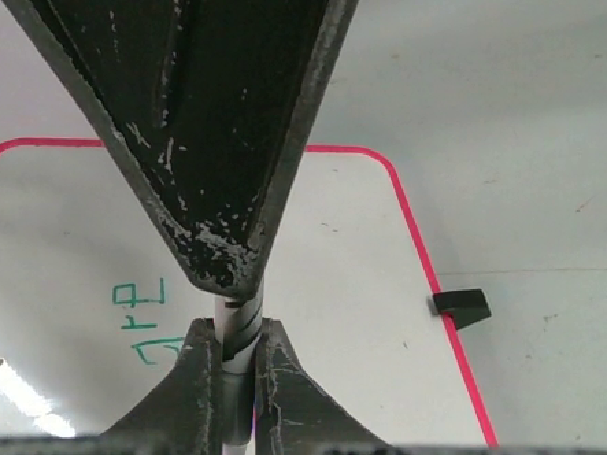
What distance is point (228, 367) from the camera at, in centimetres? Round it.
11

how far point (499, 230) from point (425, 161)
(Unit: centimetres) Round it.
8

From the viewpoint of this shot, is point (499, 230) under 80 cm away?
yes

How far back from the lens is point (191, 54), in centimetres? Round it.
8

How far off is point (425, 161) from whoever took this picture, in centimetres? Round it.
45

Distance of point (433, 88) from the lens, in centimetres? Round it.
48

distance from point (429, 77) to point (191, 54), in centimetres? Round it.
43

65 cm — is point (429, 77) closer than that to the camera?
yes

